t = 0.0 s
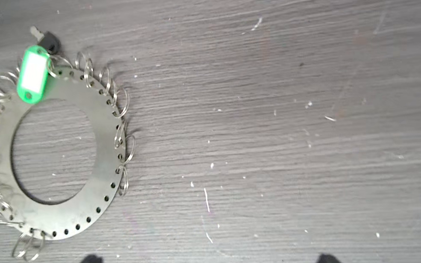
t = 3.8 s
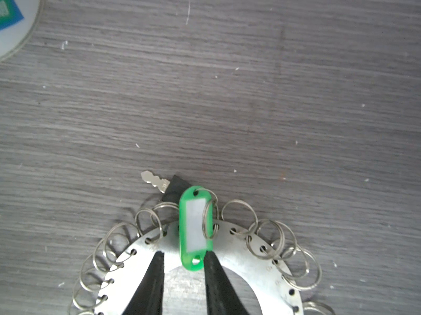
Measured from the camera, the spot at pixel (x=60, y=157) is 102 mm away.
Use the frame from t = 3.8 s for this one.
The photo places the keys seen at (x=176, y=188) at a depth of 114 mm.
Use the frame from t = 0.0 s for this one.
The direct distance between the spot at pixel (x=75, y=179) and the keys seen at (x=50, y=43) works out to 119 mm.
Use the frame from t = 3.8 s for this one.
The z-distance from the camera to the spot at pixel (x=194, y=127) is 116 mm.
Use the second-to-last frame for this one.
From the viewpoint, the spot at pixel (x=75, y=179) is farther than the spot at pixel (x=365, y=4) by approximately 41 mm.
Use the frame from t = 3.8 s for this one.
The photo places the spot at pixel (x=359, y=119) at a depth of 134 mm.
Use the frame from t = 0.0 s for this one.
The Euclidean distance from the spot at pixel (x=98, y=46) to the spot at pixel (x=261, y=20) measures 144 mm.
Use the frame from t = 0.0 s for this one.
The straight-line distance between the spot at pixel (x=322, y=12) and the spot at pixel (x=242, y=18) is 62 mm.
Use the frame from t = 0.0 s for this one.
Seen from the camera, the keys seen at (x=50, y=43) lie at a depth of 258 mm.
